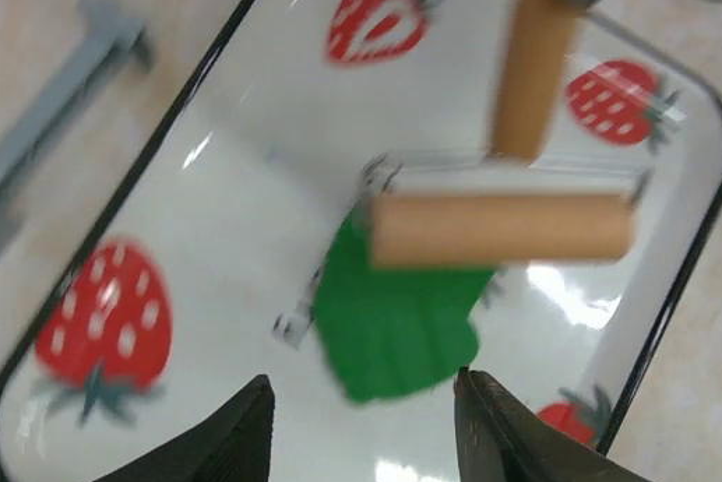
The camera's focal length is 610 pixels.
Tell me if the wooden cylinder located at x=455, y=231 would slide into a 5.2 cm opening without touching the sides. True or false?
true
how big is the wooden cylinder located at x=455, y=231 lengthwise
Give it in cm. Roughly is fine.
approximately 11 cm
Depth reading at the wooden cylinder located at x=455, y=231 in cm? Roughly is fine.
approximately 23 cm
